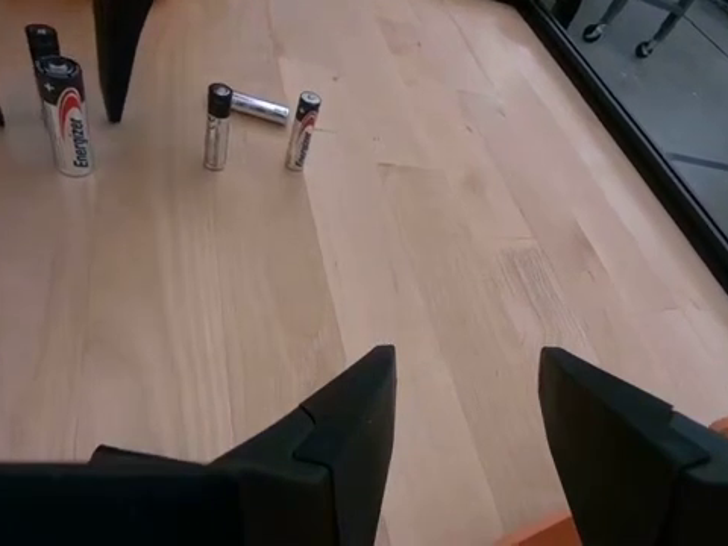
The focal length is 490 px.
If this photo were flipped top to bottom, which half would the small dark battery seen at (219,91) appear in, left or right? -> left
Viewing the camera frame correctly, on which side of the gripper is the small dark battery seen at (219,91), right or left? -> left
